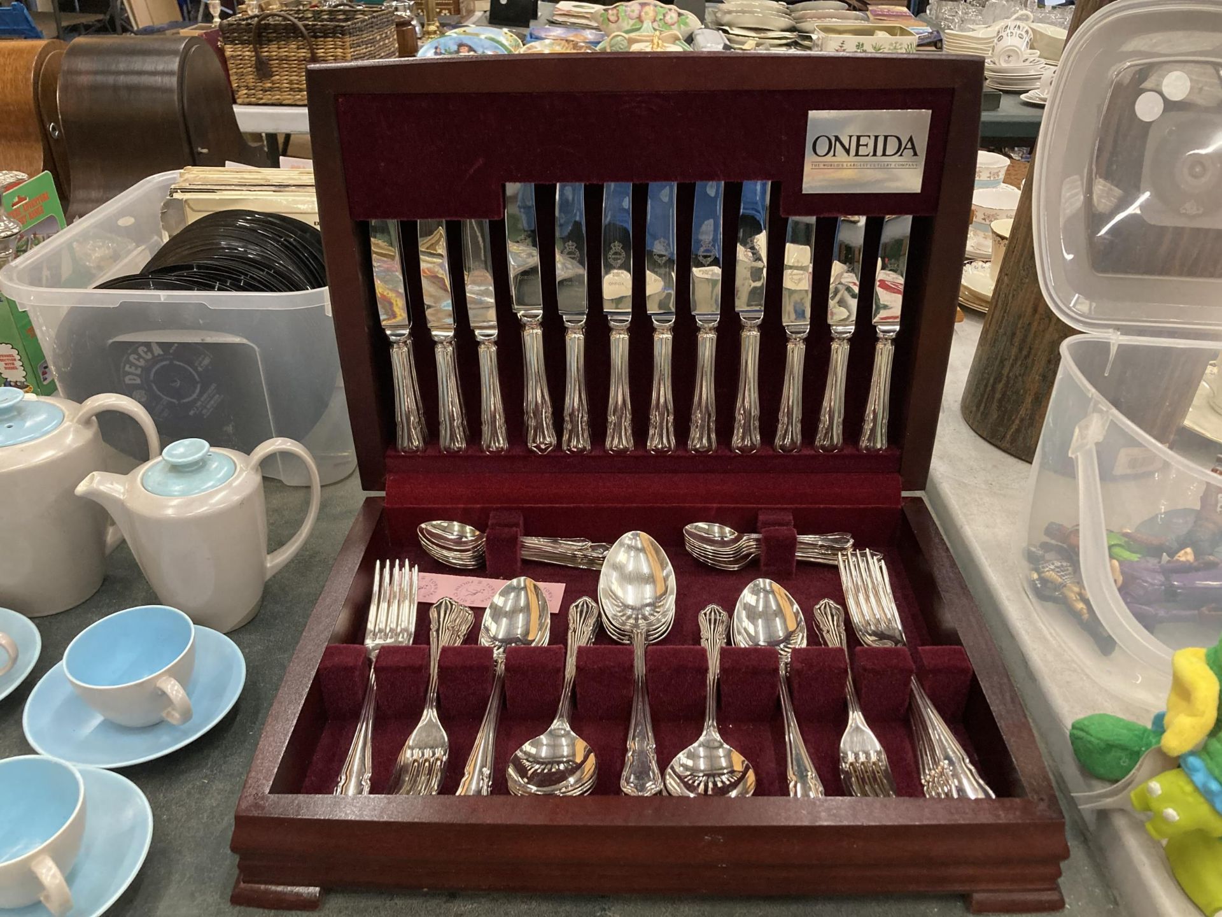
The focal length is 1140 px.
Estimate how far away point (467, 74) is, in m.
0.738
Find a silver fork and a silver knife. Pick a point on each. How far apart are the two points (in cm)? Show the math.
Silver fork: at (923, 712), depth ≈ 72.8 cm
Silver knife: at (617, 309), depth ≈ 83.5 cm
Difference in the image plane ≈ 33.2 cm
Depth difference = 83.5 - 72.8 = 10.7 cm
Total distance = √(difference in the image plane² + depth difference²) = √(33.2² + 10.7²) = 34.9 cm
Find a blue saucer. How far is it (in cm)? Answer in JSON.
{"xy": [130, 745], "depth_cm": 72.8}
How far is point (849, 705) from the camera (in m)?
0.737
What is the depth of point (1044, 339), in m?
0.947
